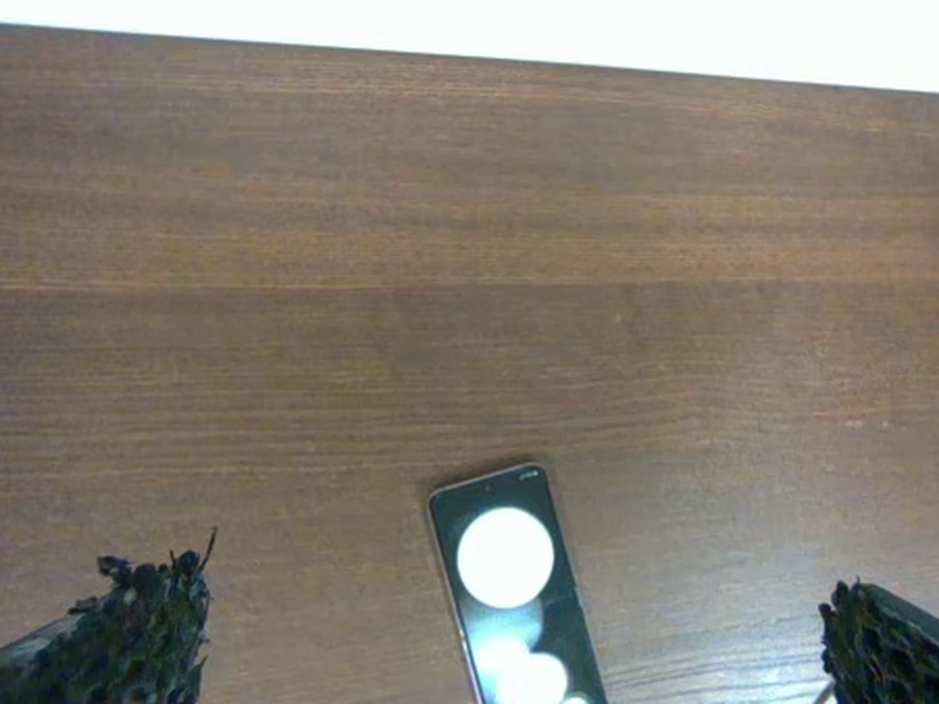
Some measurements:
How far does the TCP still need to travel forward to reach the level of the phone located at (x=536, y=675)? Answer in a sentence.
Moving straight along its axis, the tool tip reaches the level of the phone located at (x=536, y=675) after 20.0cm.

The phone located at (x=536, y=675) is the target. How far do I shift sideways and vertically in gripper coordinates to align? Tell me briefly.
Move 0.4cm to the right and 25.2cm down.

